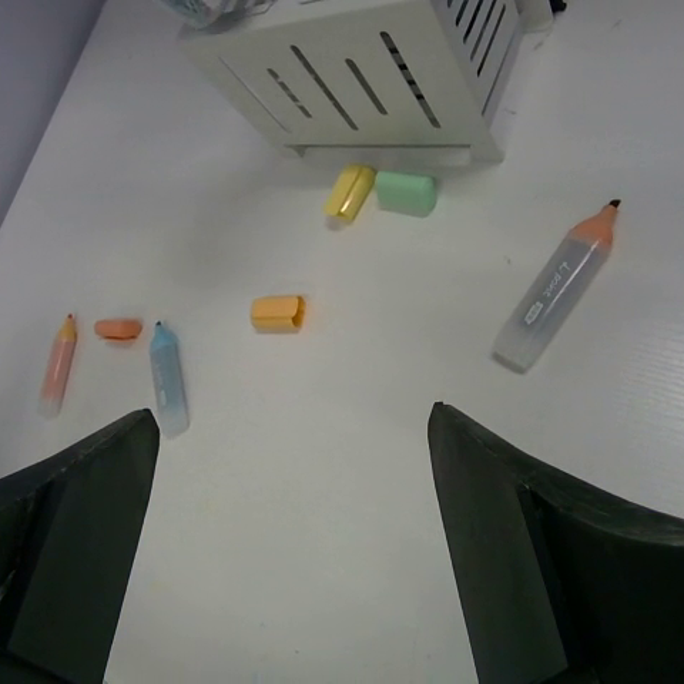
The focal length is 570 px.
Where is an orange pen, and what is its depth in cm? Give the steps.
Location: (59, 364)
Edge pixels: (47, 416), (71, 314)
Span in pixels = √((71 - 47)² + (416 - 314)²) = 105 px
Real span ≈ 10.2 cm
Distance from the camera = focal length · real span / span in pixels = 570 · 10.2 / 105 = 55.4 cm
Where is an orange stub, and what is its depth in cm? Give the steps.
Location: (277, 311)
Edge pixels: (250, 314), (304, 314)
Span in pixels = 304 - 250 = 54 px
Real span ≈ 4.0 cm
Distance from the camera = focal length · real span / span in pixels = 570 · 4.0 / 54 = 42.2 cm
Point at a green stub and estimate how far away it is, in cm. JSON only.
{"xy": [406, 193], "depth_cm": 36.5}
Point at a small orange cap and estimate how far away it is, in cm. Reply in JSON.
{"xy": [117, 329], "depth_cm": 49.2}
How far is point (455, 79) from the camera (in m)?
0.30
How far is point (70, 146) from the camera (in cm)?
69.7
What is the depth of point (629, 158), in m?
0.31
